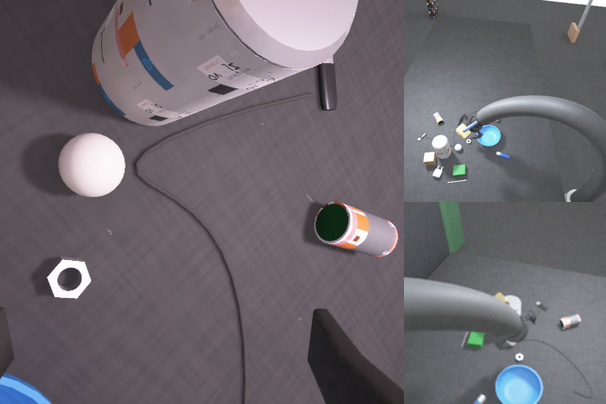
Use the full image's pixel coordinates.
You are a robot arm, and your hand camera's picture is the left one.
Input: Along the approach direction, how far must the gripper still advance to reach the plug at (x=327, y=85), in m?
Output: 0.208 m
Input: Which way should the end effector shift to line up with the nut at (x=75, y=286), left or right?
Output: left
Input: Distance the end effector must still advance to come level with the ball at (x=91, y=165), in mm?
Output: 79 mm
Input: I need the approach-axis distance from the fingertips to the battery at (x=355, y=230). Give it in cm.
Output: 15.7 cm
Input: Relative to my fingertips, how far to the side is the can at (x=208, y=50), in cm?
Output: right by 1.4 cm
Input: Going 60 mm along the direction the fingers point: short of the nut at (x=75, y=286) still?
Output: yes
